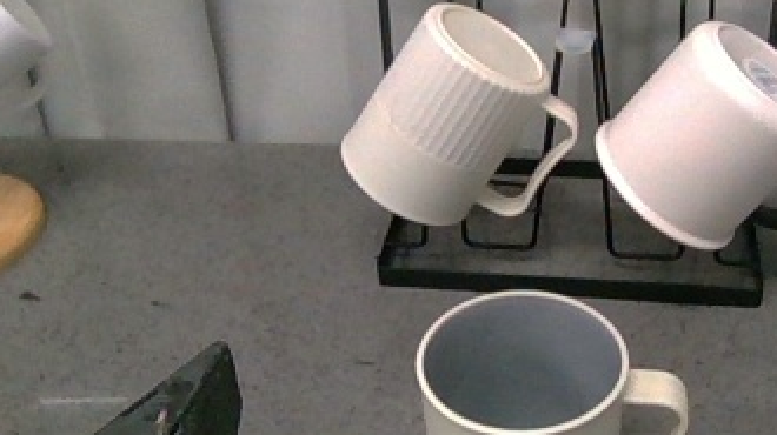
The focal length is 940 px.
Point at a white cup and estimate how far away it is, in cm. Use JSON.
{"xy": [441, 123], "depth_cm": 48.1}
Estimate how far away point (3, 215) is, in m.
0.607
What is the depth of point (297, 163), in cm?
68.2
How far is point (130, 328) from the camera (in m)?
0.529
